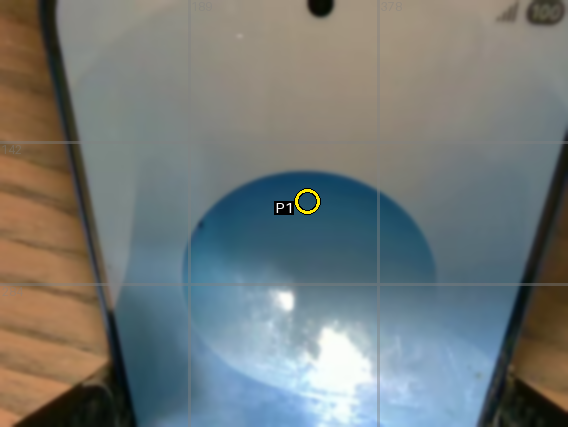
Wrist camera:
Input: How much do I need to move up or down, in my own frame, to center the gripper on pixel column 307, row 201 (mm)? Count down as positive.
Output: -47
